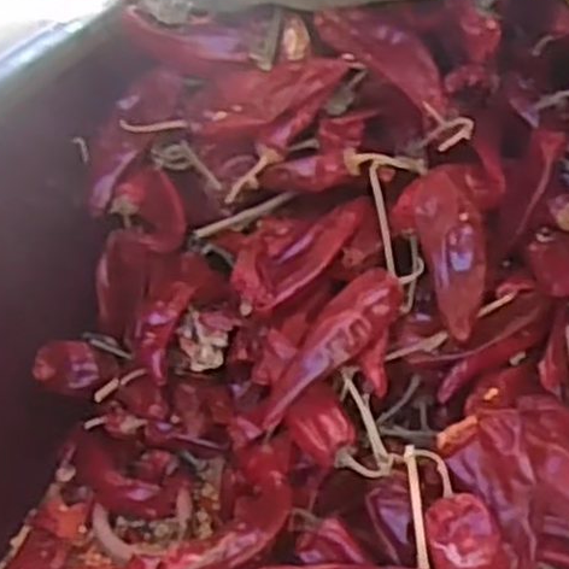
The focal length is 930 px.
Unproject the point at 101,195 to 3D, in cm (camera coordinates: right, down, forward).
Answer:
(-10.1, -4.8, 55.1)

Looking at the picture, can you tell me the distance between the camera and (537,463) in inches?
16.66

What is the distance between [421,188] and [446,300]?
0.060 meters

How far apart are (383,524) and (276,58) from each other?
0.253 m

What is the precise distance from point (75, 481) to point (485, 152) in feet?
0.974

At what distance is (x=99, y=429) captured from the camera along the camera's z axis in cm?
54.4

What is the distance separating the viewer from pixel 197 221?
1.860 ft

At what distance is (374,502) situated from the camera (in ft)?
1.417

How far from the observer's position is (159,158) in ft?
1.840

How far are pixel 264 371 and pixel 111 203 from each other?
0.146 m

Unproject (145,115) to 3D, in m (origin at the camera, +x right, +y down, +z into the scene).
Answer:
(-0.078, -0.094, 0.563)

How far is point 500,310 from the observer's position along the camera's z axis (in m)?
0.465

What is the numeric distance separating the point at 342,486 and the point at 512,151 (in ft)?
0.704

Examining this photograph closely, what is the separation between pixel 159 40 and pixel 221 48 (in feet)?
0.116

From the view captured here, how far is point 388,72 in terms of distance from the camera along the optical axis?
20.01 inches

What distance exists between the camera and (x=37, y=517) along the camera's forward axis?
20.62 inches

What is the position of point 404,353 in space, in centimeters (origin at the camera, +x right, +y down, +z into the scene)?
(5.9, 3.4, 45.6)

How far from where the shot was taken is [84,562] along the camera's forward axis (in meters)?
0.496
